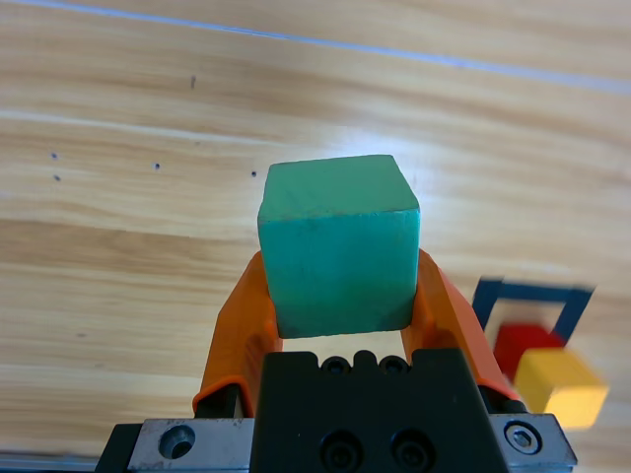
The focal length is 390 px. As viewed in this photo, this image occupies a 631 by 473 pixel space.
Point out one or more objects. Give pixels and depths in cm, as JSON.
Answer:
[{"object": "green cube", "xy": [340, 247], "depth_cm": 10.0}]

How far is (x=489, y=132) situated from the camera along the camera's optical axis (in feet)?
0.879

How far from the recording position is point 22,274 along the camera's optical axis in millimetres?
300

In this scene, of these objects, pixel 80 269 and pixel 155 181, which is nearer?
pixel 155 181

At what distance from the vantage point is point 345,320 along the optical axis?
11.3cm

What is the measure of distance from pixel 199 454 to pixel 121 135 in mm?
244

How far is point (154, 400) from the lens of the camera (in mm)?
359

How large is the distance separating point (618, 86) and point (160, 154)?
0.314m

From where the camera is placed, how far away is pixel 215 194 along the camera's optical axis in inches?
11.00

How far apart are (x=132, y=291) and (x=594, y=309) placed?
1.282 feet

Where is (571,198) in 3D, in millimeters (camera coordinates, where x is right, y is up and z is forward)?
(194, 31, 290)

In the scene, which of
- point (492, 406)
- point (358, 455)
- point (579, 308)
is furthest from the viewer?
point (579, 308)

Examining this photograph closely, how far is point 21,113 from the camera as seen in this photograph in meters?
0.252

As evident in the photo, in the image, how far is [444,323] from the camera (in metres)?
0.098

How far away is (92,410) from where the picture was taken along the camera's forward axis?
1.185ft

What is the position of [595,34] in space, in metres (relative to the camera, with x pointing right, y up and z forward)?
(0.179, 0.131, 0.245)

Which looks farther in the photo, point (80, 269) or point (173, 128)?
point (80, 269)

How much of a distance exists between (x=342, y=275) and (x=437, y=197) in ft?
0.669
